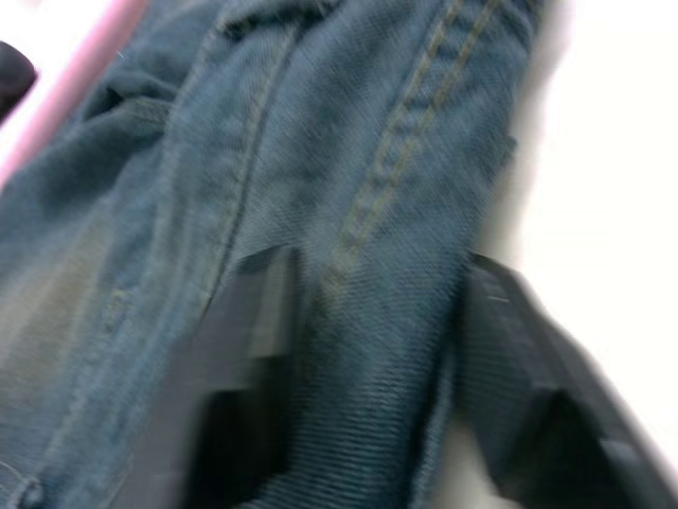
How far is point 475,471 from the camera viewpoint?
0.251 feet

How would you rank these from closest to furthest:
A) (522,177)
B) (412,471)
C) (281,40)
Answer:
(412,471)
(522,177)
(281,40)

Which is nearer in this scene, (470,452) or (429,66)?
(470,452)

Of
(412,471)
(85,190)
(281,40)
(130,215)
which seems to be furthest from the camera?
(85,190)

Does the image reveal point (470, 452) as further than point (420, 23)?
No

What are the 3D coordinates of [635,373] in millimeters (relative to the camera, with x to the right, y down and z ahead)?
(54, 22, 71)

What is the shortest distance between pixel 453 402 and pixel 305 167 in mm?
67

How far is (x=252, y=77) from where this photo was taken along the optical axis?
121 mm

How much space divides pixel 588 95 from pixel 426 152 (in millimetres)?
43

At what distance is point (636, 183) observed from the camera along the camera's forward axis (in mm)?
84

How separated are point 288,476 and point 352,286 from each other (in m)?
0.038

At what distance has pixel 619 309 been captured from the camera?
0.251ft

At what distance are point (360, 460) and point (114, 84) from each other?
0.221 meters

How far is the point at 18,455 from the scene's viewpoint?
0.132 meters

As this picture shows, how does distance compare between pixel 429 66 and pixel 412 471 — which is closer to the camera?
pixel 412 471

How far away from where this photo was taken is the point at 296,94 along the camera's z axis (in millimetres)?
111

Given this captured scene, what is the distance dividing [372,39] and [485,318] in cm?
7.6

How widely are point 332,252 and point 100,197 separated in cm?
16.7

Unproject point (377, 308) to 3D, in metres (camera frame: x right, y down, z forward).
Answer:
(0.009, 0.012, 0.085)

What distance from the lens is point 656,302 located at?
2.90 inches

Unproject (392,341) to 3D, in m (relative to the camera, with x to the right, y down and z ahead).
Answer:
(0.012, 0.018, 0.082)

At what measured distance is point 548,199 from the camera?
0.303ft

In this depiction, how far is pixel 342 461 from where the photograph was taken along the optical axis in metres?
0.071
